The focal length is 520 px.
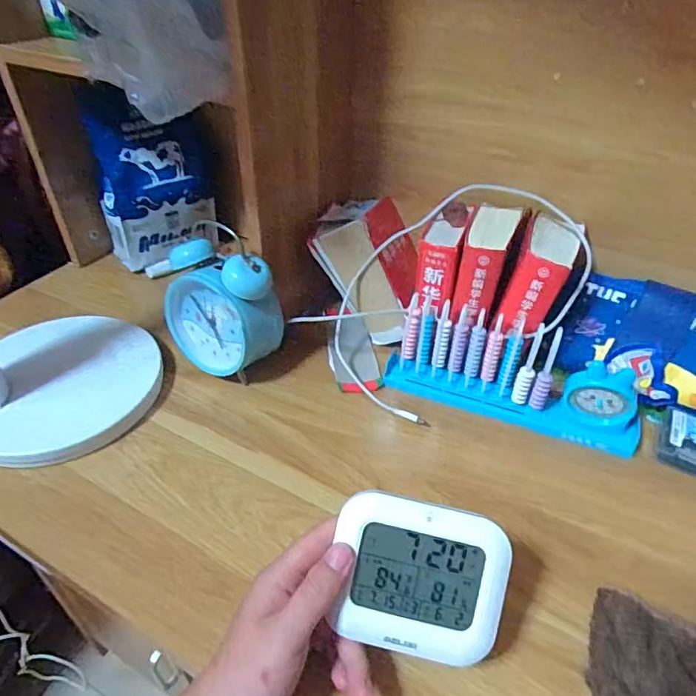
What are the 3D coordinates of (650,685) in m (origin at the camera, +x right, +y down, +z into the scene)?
(0.190, 0.211, 0.326)

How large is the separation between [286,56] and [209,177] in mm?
278

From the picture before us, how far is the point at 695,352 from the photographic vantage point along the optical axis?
0.485 metres

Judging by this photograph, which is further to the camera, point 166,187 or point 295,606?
point 166,187

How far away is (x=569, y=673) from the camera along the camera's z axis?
1.132 feet

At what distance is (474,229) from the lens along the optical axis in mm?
503

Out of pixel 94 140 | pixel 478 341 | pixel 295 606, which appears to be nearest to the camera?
pixel 295 606

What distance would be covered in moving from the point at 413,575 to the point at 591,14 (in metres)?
0.464

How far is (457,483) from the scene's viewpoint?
462mm

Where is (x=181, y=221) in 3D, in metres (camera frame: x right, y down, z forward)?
(-0.222, -0.168, 0.692)

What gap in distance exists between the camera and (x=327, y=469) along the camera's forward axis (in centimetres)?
46.5

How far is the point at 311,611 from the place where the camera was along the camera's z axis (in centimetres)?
29.6

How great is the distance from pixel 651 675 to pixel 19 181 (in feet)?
2.839

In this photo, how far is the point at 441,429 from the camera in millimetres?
504

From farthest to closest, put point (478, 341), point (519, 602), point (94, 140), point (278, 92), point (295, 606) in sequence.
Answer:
1. point (94, 140)
2. point (478, 341)
3. point (278, 92)
4. point (519, 602)
5. point (295, 606)

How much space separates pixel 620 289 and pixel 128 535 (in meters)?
0.507

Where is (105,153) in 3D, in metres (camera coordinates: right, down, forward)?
(-0.293, -0.234, 0.627)

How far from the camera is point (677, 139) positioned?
45.0 cm

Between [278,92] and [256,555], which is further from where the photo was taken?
[278,92]

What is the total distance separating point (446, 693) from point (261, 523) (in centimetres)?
18.0

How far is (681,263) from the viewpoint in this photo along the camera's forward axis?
0.506 m

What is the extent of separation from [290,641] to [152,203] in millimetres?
551
